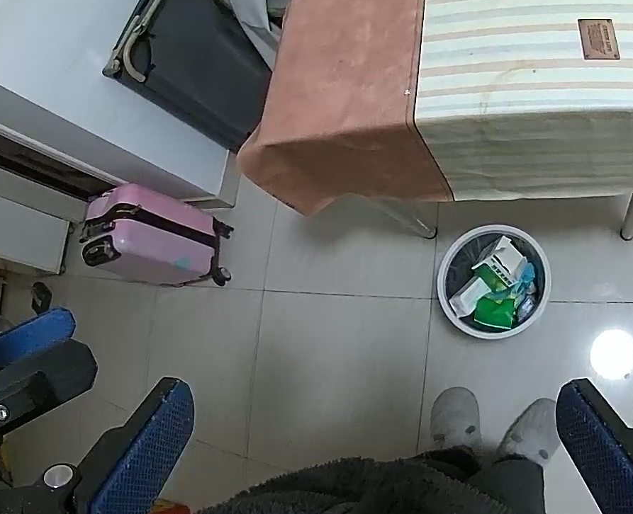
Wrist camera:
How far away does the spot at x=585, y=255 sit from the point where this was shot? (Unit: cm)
97.3 cm or so.

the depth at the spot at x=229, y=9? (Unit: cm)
Its depth is about 126.0 cm.

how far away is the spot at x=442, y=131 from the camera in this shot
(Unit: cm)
Maybe 53.1 cm.

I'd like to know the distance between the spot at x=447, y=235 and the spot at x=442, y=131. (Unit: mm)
That's roughly 691 mm.

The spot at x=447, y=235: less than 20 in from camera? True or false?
false

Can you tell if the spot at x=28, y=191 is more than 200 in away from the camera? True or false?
false

